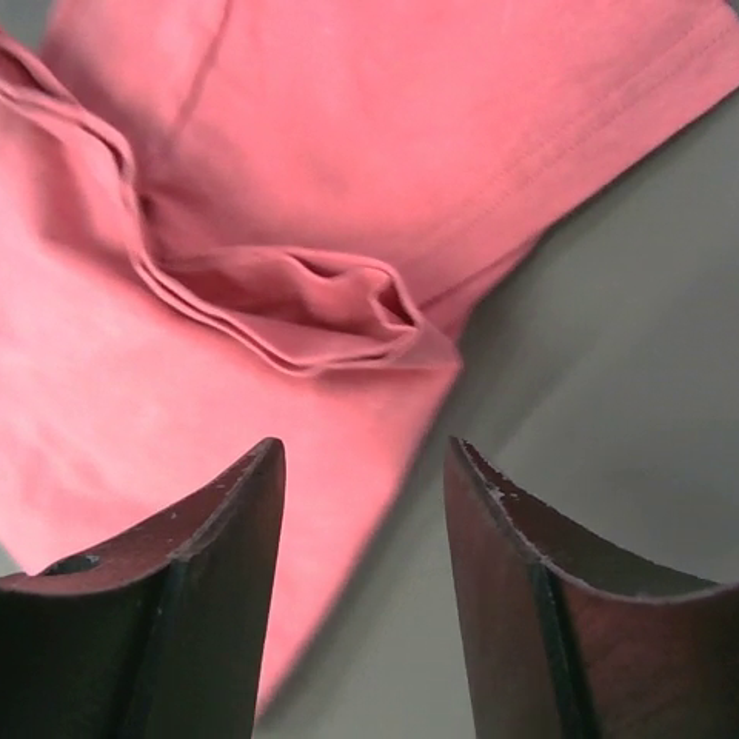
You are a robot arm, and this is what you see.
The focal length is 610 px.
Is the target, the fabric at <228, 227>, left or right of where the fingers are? For alignment with the fabric at <228, 227>, the direction of travel is left.
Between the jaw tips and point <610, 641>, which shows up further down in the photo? In the photo, point <610, 641> appears further down.
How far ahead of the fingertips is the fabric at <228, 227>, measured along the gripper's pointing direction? The approach-axis offset between the TCP and the fabric at <228, 227> is 105 mm.
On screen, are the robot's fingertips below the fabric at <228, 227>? Yes.
